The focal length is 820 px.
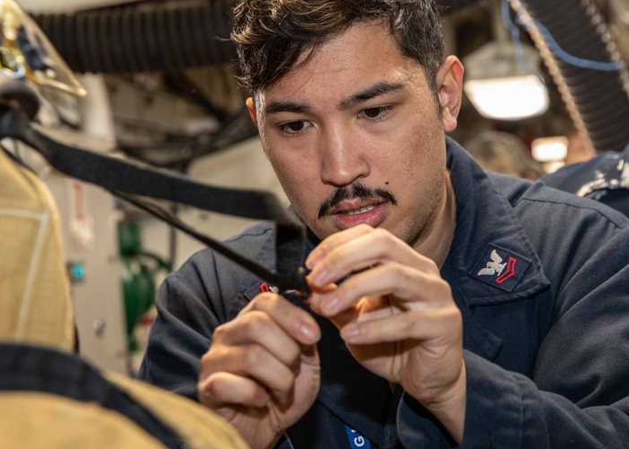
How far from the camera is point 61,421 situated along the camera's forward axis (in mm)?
568

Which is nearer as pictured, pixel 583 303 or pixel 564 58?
pixel 583 303

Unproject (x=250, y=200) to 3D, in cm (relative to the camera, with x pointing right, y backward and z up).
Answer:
(-6, -82, 2)

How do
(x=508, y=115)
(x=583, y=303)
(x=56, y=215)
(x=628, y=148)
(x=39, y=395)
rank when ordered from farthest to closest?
1. (x=508, y=115)
2. (x=628, y=148)
3. (x=583, y=303)
4. (x=56, y=215)
5. (x=39, y=395)

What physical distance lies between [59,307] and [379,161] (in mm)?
864

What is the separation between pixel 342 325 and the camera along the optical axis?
1193 mm

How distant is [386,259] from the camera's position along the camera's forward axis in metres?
1.08

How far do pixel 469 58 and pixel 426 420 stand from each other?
435cm

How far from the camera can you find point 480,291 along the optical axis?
156cm

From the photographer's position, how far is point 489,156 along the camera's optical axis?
526 cm

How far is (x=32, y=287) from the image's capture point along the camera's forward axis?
2.34ft

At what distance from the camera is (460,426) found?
3.84ft

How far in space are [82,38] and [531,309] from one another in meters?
2.34

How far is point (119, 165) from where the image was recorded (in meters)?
0.79

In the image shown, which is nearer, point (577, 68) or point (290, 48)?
point (290, 48)

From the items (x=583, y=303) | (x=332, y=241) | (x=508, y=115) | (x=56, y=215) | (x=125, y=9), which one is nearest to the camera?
(x=56, y=215)

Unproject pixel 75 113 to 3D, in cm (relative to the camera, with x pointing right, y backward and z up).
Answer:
(-103, -351, 48)

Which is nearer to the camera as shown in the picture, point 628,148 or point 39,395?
point 39,395

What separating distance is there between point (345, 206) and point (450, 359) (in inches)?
18.2

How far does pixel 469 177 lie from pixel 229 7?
1.86 metres

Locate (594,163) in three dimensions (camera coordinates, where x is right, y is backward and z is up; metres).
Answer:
(0.78, -2.30, 0.17)

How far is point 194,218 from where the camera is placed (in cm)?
609

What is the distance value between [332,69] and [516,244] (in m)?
0.49
